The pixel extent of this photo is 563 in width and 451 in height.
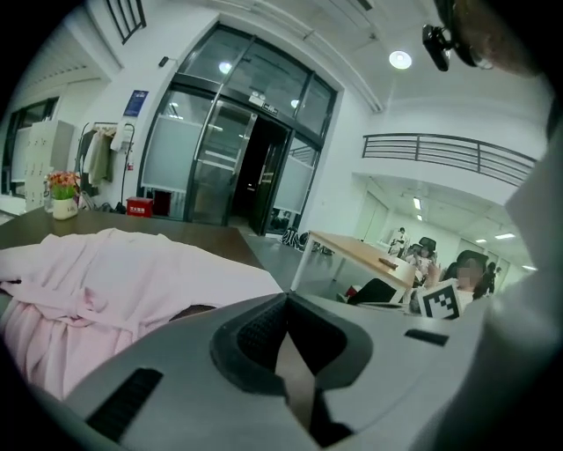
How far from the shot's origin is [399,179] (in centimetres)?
251.2

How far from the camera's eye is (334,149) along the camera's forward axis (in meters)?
2.90

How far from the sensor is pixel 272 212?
3.12 m

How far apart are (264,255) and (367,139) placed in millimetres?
4323

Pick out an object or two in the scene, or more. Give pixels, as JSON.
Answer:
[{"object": "robe", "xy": [106, 274]}]

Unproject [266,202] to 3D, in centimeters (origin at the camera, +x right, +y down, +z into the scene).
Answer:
(-38.4, -53.5, 284.3)

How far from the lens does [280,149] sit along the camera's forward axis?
2.66 meters

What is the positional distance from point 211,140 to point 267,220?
1.95 meters

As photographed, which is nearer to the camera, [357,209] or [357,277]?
[357,277]

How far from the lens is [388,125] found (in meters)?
2.65

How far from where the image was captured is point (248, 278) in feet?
1.12

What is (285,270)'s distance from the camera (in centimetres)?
192.1

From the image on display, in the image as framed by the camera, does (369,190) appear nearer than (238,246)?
No

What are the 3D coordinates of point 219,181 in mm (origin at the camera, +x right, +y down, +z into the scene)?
(-1183, -843, 2238)

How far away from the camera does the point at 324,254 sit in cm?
309.3

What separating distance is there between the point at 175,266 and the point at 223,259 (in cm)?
14.2

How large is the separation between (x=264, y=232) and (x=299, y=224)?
3.163 ft

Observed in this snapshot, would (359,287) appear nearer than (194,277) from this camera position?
No
